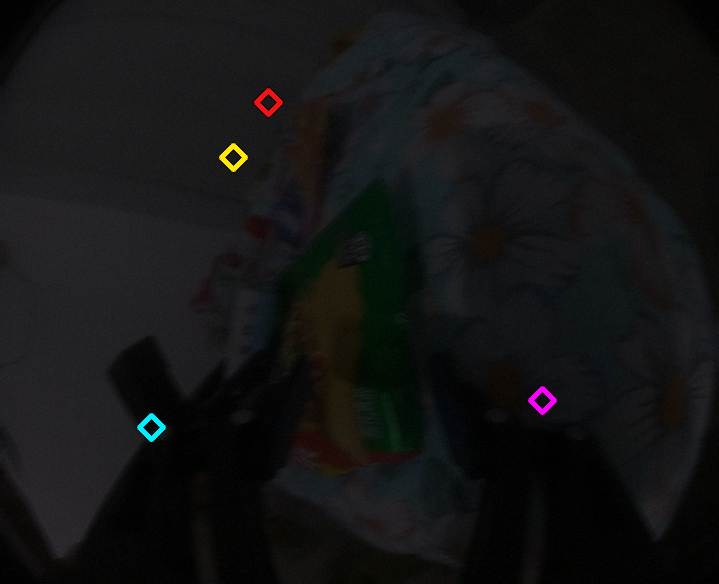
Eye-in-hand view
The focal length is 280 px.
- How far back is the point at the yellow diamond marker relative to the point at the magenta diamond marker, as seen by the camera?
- 0.993 metres.
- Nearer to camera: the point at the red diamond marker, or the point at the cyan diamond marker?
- The point at the cyan diamond marker.
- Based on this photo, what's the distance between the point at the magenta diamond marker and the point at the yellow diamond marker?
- 1.319 metres.
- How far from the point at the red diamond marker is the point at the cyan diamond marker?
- 1.128 metres.
